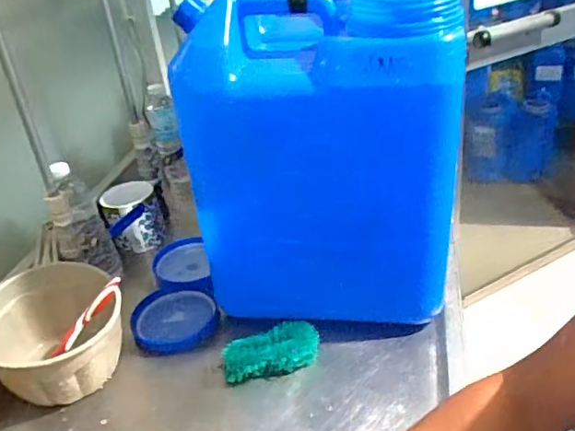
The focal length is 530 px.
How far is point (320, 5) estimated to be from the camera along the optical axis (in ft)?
1.898

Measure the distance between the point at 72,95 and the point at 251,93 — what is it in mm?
891

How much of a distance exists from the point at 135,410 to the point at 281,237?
0.277 metres

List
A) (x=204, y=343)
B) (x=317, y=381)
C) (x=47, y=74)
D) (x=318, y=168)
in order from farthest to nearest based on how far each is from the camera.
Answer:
(x=47, y=74)
(x=204, y=343)
(x=317, y=381)
(x=318, y=168)

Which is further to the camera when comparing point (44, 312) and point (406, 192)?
point (44, 312)

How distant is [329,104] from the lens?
1.813 feet

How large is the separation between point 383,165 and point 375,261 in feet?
0.458

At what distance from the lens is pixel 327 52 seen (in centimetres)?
56.0

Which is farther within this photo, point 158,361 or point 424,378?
point 158,361

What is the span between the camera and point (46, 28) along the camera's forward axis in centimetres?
118.5

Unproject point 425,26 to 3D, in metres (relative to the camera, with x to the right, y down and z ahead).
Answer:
(0.139, -0.191, 0.532)

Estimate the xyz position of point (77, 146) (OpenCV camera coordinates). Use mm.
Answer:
(-545, -179, 1418)

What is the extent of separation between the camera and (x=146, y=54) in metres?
1.178

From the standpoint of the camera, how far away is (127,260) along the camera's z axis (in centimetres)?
90.8

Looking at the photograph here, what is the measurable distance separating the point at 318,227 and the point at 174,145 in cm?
50.9

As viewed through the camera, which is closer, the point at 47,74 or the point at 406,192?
the point at 406,192

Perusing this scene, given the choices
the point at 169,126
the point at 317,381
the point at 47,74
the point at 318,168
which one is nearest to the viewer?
the point at 318,168

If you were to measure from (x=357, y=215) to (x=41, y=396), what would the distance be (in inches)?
16.89

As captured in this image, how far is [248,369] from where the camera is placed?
66.2cm

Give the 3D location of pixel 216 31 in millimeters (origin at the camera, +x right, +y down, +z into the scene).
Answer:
(-73, -188, 550)

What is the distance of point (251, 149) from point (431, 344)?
350mm

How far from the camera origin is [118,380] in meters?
0.704

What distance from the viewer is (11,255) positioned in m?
0.797
